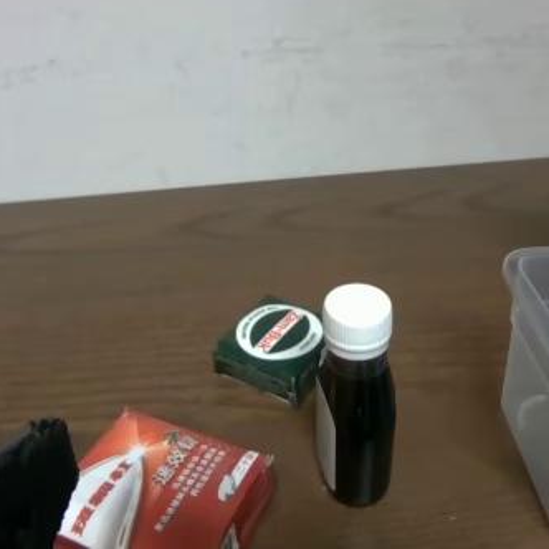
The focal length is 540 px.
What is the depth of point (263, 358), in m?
0.331
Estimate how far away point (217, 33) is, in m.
0.523
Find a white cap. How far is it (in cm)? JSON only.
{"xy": [356, 311], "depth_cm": 22.6}
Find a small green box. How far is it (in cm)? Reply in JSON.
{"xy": [268, 351], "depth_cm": 33.4}
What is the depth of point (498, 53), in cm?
57.2
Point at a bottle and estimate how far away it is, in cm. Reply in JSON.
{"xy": [356, 389], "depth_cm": 23.5}
